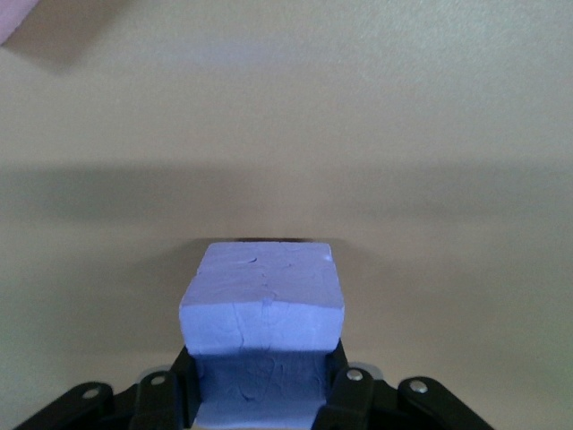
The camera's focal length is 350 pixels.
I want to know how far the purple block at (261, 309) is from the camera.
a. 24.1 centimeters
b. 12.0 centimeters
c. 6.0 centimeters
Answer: b
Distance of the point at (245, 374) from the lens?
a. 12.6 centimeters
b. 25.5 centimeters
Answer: a
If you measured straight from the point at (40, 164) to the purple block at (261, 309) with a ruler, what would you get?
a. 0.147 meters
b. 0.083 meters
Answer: a
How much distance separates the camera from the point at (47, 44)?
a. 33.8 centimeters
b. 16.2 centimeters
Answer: b
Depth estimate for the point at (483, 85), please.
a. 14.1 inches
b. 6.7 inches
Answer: b
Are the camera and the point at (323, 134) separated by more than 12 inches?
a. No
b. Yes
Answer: a
